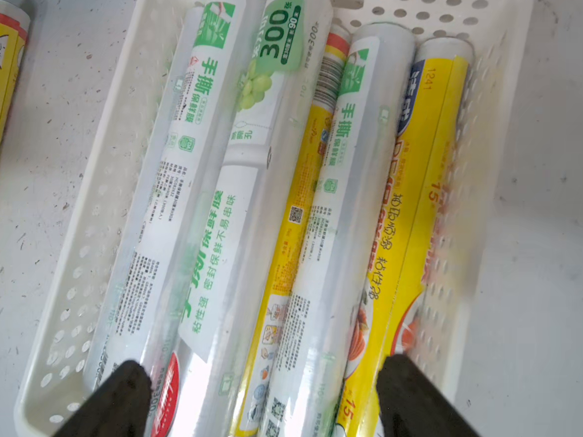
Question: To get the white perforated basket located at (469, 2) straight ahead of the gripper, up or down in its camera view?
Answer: Up.

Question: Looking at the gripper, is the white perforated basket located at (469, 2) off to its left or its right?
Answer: Right.

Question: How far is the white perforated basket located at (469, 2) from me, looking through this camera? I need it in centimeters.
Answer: Roughly 21.0 centimeters.

